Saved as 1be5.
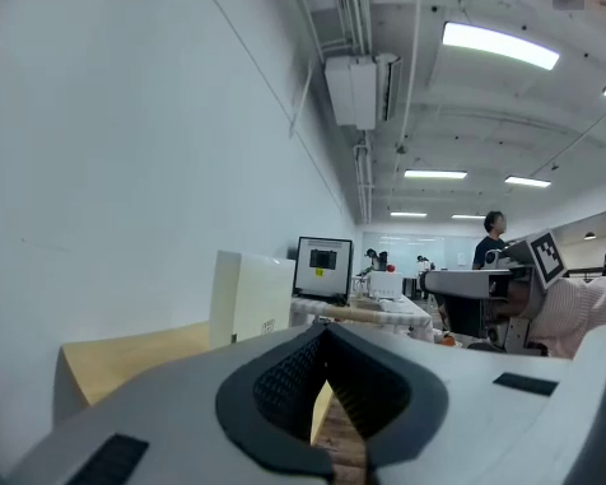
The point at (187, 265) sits seven hundred eighteen millimetres from the camera.
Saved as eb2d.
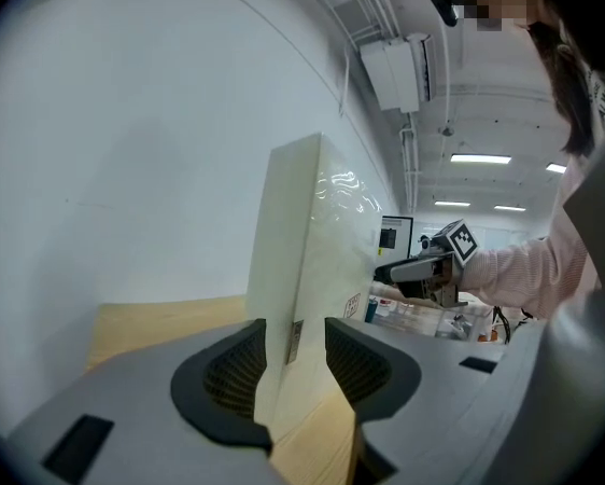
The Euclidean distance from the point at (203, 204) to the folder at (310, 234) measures four hundred seventy-one millimetres.
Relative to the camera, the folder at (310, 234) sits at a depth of one hundred eighteen millimetres.
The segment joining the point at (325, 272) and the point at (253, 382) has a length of ninety-six millimetres.
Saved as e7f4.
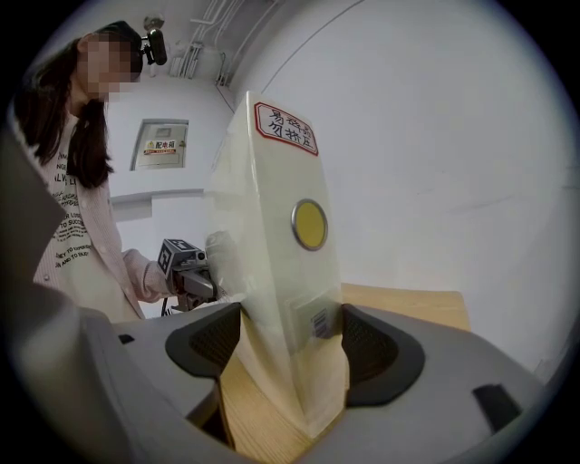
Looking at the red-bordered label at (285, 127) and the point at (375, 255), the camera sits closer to the red-bordered label at (285, 127).
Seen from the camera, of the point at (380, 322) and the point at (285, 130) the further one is the point at (285, 130).
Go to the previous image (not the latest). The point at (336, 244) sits one hundred forty millimetres from the camera.
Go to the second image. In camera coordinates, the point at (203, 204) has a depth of four hundred fifty-two millimetres.
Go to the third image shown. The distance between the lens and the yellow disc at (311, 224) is ninety-two millimetres.
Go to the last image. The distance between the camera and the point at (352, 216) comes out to four hundred ninety-two millimetres.
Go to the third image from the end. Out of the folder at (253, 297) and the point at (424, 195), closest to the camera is the folder at (253, 297).
